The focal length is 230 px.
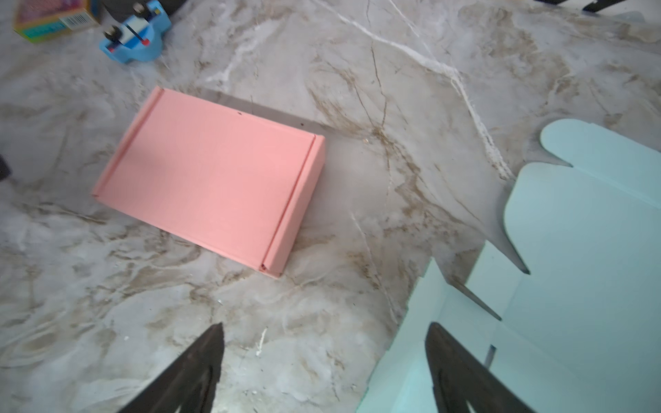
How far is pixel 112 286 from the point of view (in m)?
0.198

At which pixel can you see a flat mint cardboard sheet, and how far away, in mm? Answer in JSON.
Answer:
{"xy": [586, 250], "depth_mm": 177}

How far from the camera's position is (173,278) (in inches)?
7.71

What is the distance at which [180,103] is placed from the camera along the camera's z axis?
0.195 m

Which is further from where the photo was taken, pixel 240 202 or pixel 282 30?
pixel 282 30

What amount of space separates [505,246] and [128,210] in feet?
0.948

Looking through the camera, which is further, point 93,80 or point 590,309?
point 93,80

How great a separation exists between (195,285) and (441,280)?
0.193 meters

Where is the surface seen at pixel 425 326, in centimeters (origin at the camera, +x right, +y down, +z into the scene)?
(6.7, 7.7, 15.5)

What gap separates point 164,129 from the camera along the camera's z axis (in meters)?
0.189

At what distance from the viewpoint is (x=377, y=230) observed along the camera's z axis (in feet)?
0.637

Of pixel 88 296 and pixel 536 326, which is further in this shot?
pixel 88 296

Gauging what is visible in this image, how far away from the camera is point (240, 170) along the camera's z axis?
0.174 metres

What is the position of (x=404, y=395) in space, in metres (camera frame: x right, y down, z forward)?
(0.053, 0.120, 0.155)

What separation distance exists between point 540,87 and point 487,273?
0.606 ft

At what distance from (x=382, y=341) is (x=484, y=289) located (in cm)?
8.1

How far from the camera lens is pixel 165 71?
262 mm

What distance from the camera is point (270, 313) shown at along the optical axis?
7.18 inches
